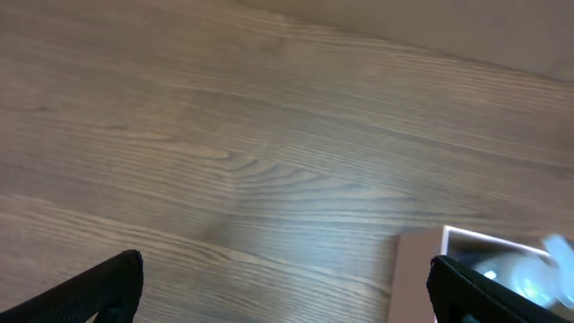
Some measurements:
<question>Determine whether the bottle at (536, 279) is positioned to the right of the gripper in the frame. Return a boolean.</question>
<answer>true</answer>
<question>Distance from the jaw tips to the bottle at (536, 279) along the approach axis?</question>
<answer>10.5cm</answer>
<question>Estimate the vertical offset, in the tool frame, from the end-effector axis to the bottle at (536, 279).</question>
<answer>down by 12.3cm</answer>
